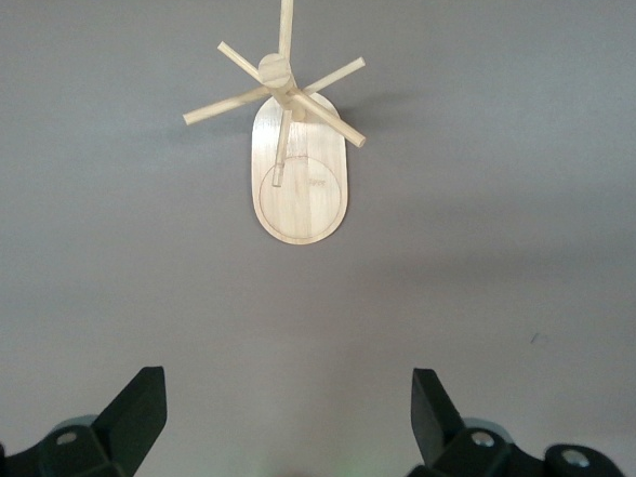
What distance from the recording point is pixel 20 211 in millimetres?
618

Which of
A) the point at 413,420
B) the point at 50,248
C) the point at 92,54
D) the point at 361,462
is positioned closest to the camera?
the point at 413,420

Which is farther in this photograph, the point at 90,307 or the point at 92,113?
the point at 90,307

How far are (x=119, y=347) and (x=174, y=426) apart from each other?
0.16 m

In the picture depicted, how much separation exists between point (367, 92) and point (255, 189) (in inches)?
8.23

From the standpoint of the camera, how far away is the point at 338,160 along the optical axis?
0.59 meters

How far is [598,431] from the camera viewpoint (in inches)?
26.69

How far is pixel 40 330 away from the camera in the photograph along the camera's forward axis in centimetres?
65.2

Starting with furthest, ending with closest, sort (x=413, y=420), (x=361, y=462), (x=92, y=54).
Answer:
1. (x=361, y=462)
2. (x=92, y=54)
3. (x=413, y=420)

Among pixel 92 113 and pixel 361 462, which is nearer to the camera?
pixel 92 113

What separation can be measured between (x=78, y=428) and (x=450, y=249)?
0.58m

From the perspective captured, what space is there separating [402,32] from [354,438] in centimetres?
62.1

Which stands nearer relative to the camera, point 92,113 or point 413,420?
point 413,420

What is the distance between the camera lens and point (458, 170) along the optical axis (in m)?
0.60

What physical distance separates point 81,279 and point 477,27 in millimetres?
683

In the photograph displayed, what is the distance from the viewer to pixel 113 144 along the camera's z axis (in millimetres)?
600

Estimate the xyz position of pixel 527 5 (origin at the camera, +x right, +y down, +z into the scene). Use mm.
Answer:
(285, -317, 565)

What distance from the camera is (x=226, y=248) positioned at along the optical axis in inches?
24.71

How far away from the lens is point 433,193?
611 mm

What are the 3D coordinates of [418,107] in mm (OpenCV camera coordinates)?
(141, -185, 590)

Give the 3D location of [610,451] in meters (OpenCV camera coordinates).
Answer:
(0.477, 0.347, 0.684)

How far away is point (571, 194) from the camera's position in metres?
0.61

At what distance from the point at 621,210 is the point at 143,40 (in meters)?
0.73
